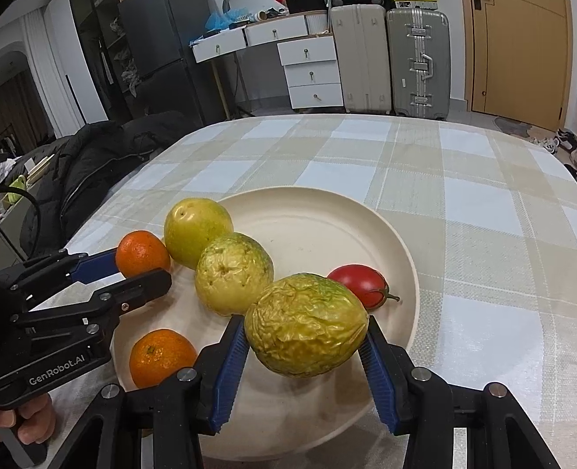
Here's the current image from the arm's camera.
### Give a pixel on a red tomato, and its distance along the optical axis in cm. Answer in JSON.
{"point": [361, 285], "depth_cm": 13.5}

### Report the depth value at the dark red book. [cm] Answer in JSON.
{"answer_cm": null}

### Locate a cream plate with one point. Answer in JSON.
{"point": [312, 226]}

